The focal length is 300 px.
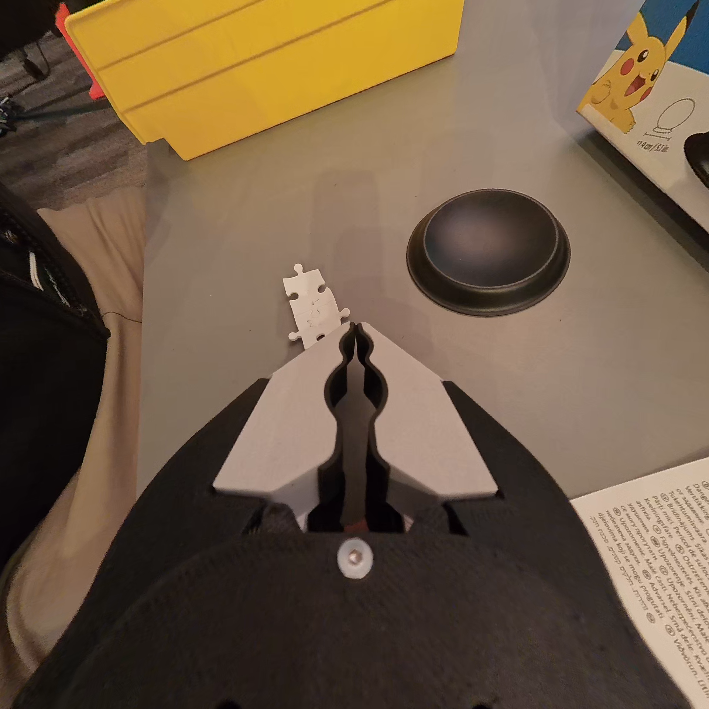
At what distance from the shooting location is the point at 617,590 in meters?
0.113

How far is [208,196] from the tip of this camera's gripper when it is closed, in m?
0.205

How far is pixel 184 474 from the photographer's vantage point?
6.7cm

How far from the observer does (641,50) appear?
15.3 centimetres

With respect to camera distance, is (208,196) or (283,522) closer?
(283,522)

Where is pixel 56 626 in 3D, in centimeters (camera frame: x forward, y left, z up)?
(15.1, 15.1, -13.8)

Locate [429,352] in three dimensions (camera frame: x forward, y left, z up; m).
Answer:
(0.165, -0.041, 0.001)

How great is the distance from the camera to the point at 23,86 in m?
2.208

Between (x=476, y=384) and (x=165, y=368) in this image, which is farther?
(x=165, y=368)

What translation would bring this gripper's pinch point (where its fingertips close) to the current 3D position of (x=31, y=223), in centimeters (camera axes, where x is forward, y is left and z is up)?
(4.6, 21.6, 7.2)

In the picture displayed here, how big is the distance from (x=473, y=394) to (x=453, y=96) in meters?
0.247

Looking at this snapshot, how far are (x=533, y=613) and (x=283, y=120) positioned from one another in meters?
0.352

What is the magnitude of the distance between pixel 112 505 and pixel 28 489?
46 mm

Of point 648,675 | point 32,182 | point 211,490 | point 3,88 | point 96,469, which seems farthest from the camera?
point 3,88

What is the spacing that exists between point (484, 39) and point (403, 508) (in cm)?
38.1

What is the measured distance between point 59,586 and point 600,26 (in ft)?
1.731

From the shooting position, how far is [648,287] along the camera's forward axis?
6.06 inches

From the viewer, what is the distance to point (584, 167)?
190 millimetres

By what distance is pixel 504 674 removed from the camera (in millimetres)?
39

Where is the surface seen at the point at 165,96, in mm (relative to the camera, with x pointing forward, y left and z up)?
(234, 149, 203)

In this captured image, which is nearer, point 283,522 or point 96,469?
point 283,522

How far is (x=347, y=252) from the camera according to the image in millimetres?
203

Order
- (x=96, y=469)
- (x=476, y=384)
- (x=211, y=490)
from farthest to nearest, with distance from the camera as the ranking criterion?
(x=96, y=469)
(x=476, y=384)
(x=211, y=490)

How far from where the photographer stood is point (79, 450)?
19.0cm

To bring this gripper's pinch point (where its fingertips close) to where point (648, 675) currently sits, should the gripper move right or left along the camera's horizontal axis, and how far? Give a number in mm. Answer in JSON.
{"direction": "right", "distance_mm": 41}

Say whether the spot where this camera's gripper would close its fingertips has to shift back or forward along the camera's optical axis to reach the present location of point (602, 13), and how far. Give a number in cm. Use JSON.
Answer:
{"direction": "forward", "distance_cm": 9.0}

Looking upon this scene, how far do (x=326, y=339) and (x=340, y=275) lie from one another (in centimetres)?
9.3
